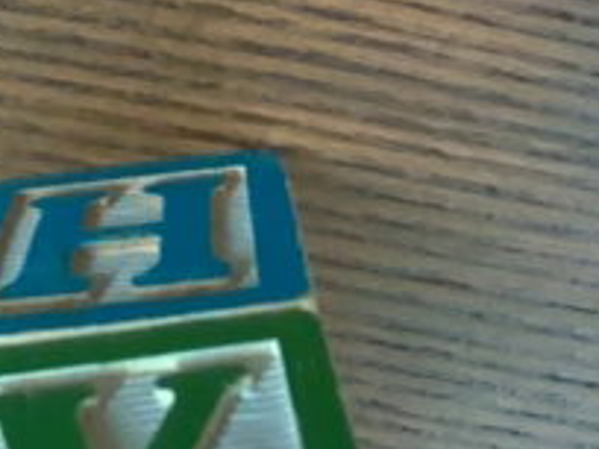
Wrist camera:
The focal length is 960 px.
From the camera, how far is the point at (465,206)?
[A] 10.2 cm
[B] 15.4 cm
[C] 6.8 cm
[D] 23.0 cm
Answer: A
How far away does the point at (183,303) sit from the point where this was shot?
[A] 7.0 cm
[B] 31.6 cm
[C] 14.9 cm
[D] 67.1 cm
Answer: A
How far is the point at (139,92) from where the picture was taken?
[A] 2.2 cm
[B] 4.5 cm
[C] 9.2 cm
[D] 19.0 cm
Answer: C
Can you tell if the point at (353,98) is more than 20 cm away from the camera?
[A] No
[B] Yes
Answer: A
